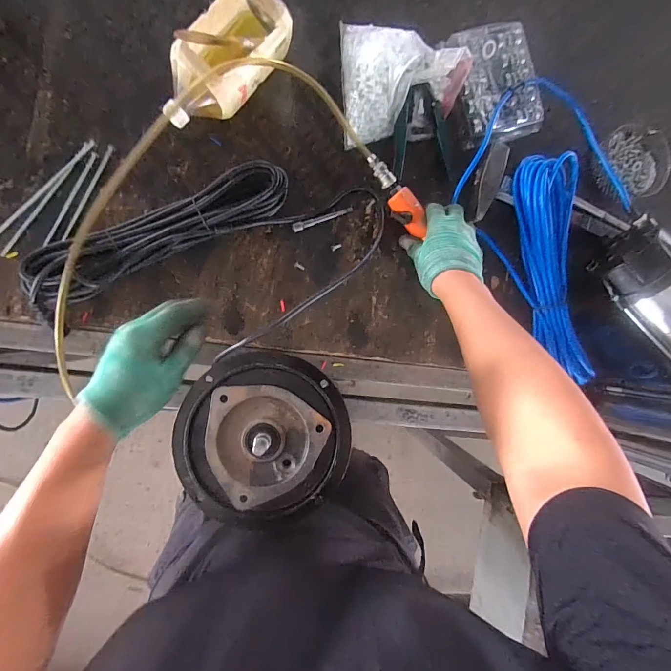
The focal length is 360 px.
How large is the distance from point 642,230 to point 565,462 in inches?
17.83

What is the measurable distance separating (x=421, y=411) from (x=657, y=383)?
412 mm

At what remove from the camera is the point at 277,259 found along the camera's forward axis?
21.83 inches

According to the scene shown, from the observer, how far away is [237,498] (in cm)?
29.2

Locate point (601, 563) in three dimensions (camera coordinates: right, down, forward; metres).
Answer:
(0.161, 0.138, 0.219)

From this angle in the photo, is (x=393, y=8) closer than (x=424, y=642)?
No

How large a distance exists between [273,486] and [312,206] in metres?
0.422

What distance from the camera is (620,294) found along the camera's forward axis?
0.556 meters

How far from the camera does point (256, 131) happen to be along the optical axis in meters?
0.545

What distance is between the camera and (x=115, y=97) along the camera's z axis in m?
0.511

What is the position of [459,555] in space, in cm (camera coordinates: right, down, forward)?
(51.4, 91.1, 150.2)

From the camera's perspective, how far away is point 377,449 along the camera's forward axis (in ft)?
4.783

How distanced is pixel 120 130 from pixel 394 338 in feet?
1.652

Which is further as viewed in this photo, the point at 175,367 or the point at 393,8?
the point at 393,8

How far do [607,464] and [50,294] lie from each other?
0.615 metres

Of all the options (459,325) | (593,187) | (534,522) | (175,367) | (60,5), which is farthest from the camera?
(593,187)

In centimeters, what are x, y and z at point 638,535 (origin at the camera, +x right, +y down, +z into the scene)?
(19.5, 12.9, 23.3)

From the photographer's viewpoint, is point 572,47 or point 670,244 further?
point 572,47

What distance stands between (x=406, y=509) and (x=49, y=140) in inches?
60.10

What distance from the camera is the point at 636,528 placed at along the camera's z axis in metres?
0.238

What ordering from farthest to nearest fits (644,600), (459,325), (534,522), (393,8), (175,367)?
1. (393,8)
2. (459,325)
3. (175,367)
4. (534,522)
5. (644,600)

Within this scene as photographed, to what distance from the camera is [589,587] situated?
0.707 feet

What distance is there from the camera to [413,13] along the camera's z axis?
1.929 feet
